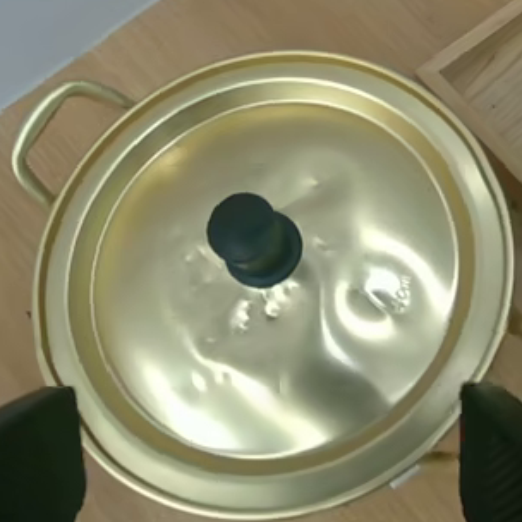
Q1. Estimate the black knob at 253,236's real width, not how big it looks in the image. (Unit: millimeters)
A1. About 24 mm

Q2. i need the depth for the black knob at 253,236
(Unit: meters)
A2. About 0.207 m

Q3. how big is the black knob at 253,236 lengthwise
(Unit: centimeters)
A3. About 3.4 cm

